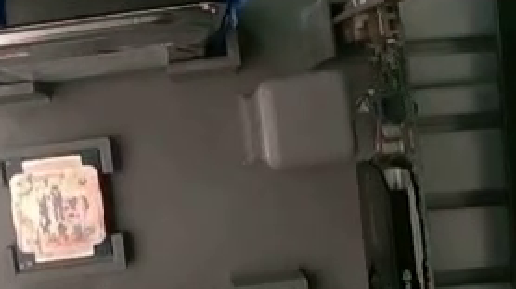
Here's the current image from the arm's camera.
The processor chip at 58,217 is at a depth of 34.9 cm.
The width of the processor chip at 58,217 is 4.2 cm.
